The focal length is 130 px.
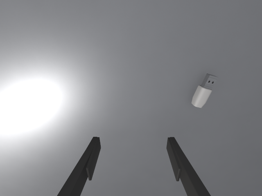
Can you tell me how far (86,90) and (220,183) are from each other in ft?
0.72

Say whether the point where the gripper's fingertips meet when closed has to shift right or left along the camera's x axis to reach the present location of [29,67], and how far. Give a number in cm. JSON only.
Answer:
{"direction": "left", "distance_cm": 9.7}

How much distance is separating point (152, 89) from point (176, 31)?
0.05 meters

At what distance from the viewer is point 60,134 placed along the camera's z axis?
0.489 feet

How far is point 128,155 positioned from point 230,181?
5.97 inches

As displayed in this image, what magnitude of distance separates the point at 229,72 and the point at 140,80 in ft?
0.27

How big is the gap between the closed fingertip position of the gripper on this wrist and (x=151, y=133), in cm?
2.5

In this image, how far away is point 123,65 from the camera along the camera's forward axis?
4.63 inches

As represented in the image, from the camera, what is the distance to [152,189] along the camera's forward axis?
0.19 metres

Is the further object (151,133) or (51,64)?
(151,133)

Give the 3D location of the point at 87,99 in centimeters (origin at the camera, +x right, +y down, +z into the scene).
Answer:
(-4.4, 0.2, 13.1)

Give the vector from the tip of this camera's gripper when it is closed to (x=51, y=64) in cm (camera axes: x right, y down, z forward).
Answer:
(-7.6, -7.8, -1.8)

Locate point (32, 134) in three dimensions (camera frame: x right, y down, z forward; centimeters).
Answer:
(-11.4, 4.3, 14.9)

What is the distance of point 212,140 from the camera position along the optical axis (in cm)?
15.2

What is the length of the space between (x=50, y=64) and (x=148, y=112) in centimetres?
10.5

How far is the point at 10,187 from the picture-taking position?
0.19m

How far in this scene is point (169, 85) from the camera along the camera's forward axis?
0.409 feet

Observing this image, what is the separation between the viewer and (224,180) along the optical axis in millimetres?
181

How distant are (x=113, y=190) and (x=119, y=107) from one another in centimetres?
14.0

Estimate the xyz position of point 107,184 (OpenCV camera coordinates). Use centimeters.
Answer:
(-3.4, 12.5, 18.5)

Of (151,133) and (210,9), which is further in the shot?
(151,133)

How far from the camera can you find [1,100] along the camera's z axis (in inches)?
5.20

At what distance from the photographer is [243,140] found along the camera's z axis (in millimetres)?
152
